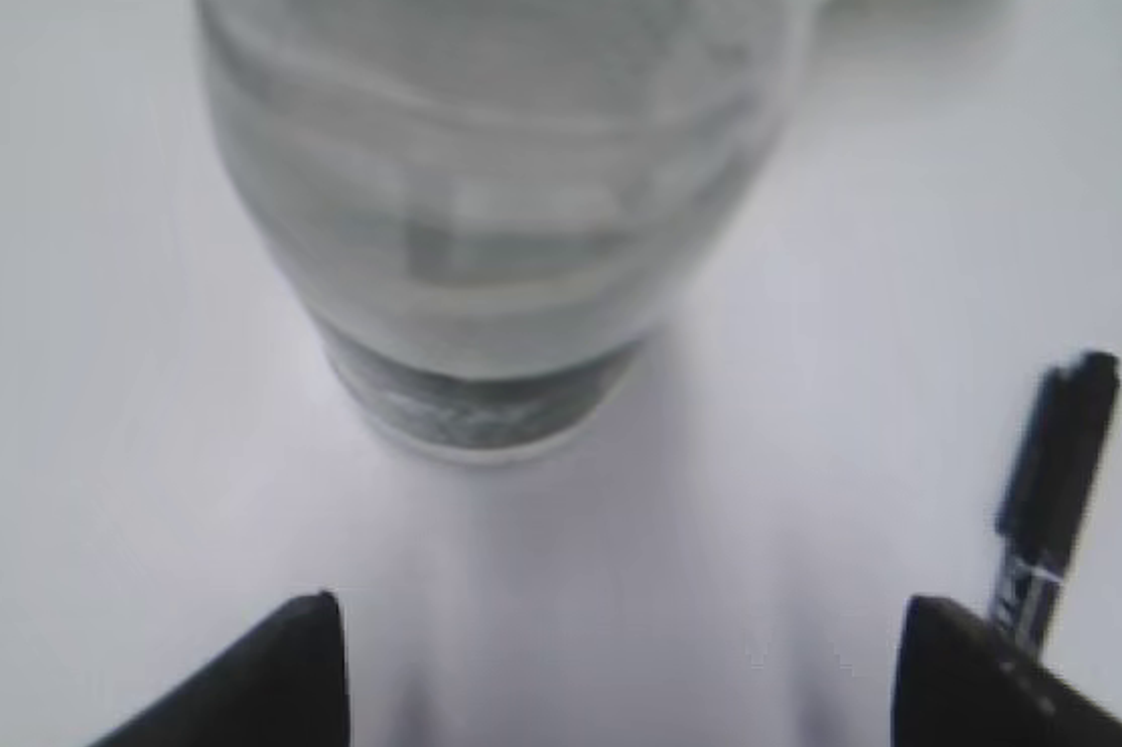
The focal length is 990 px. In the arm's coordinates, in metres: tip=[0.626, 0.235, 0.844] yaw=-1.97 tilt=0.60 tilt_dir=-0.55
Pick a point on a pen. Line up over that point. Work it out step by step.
Pen: pixel (1042, 516)
Where the gripper would land: (573, 649)
Gap right in the image ≈ 0.088 m
Gap up in the image ≈ 0.025 m
Image right, in the arm's axes = (cos(yaw), sin(yaw)) = (cos(-1.97), sin(-1.97)) = (-0.389, -0.921)
Image up, in the arm's axes = (-sin(yaw), cos(yaw)) = (0.921, -0.389)
Move = gap right * image right + gap up * image up = 0.088 * (-0.389, -0.921) + 0.025 * (0.921, -0.389) = (-0.011, -0.091) m
New position = tip + move = (0.626, 0.235) + (-0.011, -0.091) = (0.615, 0.144) m
Distance to move = sqrt((-0.011)^2 + (-0.091)^2) = 0.092 m
Already lined up (within 0.02 m)? 0.092 >= 0.02, so no
